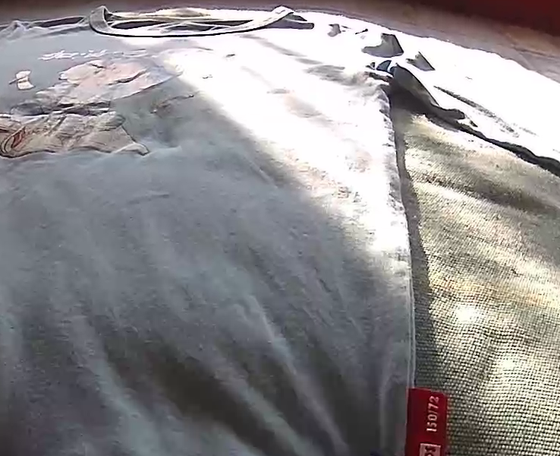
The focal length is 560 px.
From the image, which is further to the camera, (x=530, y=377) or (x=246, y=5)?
(x=246, y=5)

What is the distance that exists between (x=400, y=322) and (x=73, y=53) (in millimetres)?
351

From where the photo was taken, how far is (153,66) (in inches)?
14.53

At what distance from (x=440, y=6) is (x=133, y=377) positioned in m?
0.752

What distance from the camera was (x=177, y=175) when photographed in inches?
9.43

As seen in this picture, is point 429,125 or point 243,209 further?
point 429,125

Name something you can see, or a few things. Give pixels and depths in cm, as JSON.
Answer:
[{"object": "small red size tag", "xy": [426, 429], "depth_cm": 14.9}]

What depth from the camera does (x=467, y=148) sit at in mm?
305

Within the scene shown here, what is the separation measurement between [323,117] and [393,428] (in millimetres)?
196

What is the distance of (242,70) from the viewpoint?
36.7cm

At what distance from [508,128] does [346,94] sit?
11.1 cm

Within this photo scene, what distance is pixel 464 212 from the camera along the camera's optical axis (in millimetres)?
248

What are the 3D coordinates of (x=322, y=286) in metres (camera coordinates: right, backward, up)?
(0.014, -0.190, -0.019)

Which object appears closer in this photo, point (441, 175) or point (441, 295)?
point (441, 295)

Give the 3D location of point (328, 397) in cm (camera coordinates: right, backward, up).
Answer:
(1.5, -15.5, -4.7)

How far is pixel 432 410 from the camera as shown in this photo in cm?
15.4

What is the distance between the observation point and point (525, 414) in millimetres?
158

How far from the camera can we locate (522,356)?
7.02 inches
